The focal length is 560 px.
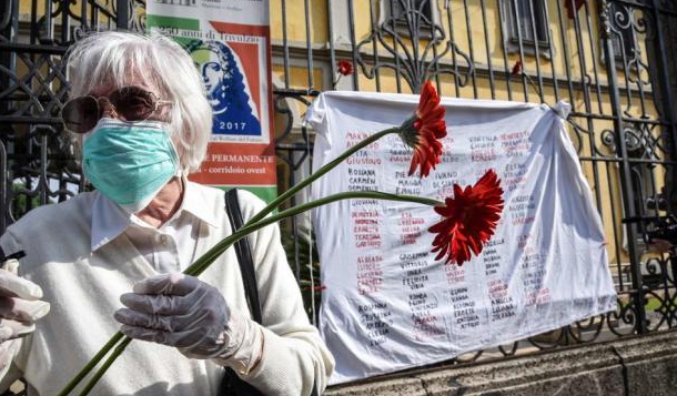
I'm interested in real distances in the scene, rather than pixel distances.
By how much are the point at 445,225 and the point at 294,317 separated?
584 mm

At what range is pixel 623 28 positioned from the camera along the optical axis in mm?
4643

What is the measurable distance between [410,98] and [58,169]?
2.28 m

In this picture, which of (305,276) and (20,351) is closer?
(20,351)

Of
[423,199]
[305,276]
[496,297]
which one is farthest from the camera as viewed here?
[305,276]

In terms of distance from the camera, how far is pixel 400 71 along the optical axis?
11.2ft

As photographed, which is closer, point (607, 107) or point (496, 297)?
point (496, 297)

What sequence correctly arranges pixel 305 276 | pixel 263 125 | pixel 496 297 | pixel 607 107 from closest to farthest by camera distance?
pixel 263 125 → pixel 496 297 → pixel 305 276 → pixel 607 107

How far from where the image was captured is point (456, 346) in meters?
3.21

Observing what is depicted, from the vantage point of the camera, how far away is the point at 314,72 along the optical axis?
287 inches

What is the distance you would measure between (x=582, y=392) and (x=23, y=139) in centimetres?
379

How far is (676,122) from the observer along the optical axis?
4807 millimetres

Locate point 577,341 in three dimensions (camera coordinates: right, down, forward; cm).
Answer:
(166, 99, 388)

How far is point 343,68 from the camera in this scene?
10.8 feet

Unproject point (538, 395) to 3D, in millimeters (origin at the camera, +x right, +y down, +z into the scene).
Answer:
(1214, 1196, 3405)

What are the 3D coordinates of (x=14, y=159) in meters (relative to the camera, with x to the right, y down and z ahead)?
(-1.90, -0.23, 3.27)

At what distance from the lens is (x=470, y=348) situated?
128 inches

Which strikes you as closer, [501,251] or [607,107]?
[501,251]

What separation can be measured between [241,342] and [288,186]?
2.60 meters

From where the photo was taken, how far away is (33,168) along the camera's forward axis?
3.63 metres

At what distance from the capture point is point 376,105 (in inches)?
126

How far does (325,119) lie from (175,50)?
1482mm

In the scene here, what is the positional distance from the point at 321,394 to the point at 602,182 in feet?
25.4
